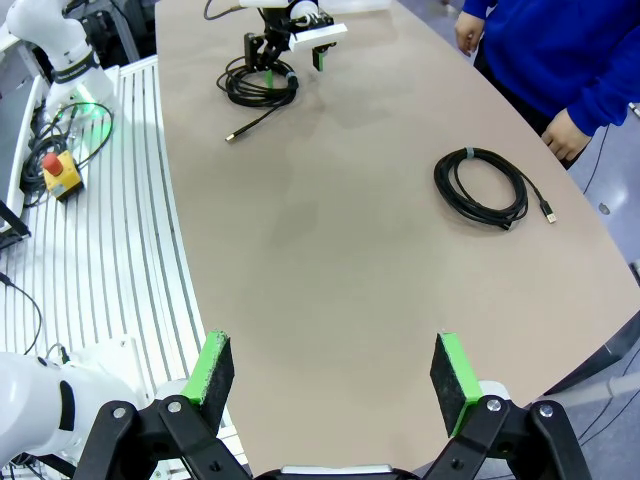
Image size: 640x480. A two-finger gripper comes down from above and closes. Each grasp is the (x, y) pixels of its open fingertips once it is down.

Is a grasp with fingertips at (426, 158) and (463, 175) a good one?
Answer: Yes

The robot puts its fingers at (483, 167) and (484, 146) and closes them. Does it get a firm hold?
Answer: Yes

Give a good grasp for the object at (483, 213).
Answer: [[434, 157], [458, 172]]

